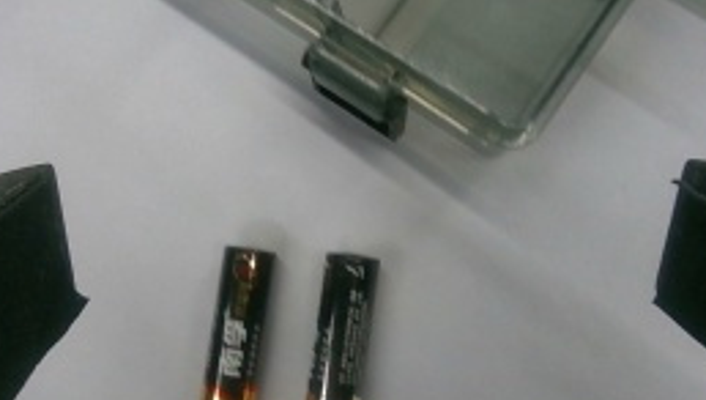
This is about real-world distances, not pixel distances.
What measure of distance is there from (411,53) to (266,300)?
7.6 cm

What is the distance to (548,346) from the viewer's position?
152 millimetres

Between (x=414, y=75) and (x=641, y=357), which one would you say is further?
(x=641, y=357)

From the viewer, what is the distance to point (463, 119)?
0.13 metres

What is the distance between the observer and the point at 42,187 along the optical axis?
0.251ft

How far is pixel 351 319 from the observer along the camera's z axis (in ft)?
0.48

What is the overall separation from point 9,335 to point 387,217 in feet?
0.34

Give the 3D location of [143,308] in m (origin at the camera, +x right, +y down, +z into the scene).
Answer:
(-0.058, 0.030, 0.162)

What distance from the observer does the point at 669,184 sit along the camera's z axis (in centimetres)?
15.4

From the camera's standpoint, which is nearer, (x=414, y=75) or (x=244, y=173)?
(x=414, y=75)

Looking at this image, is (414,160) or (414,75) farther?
(414,160)

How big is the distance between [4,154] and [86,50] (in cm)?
4.0

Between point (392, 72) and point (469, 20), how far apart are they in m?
0.05

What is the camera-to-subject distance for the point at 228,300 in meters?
0.15

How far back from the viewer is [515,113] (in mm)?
157

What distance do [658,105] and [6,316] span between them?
153 millimetres

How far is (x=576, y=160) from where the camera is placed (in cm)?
15.7

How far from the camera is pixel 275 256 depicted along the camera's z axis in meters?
0.15

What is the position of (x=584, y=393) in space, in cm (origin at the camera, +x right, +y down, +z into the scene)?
(5.7, 4.8, 15.0)

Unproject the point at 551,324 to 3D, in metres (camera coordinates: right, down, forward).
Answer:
(0.050, 0.031, 0.153)

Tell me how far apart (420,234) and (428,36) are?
54 millimetres
